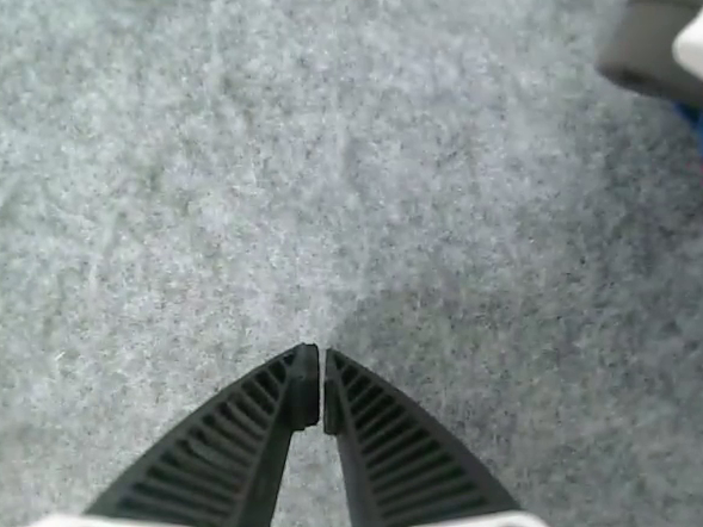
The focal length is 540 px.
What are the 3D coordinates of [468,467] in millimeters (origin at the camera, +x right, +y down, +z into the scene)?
(19, 33, 86)

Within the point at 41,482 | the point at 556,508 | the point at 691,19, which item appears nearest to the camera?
the point at 691,19

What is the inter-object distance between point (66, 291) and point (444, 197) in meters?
0.11

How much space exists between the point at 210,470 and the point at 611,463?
0.09m

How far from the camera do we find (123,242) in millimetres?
150

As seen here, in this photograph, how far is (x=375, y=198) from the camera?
0.14 m

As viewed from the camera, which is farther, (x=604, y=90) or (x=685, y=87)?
(x=604, y=90)

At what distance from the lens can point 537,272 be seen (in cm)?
13.1

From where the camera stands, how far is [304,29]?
14.7cm

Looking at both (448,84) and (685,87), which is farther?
(448,84)

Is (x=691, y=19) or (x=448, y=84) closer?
(x=691, y=19)

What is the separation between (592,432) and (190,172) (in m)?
0.12

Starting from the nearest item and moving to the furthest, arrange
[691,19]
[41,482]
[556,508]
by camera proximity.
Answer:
[691,19]
[556,508]
[41,482]

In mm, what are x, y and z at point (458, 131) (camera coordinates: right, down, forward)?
(27, -34, 138)

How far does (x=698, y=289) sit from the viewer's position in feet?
0.41

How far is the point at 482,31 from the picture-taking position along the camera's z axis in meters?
0.14

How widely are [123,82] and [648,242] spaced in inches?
5.71

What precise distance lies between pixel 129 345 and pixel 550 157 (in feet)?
0.40

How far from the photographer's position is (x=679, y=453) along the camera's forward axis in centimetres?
12.2

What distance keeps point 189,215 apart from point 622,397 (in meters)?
0.12

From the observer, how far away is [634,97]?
132 mm

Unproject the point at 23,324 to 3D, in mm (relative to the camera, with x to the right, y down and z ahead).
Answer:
(-92, 17, 153)

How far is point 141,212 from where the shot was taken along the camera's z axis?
150 mm
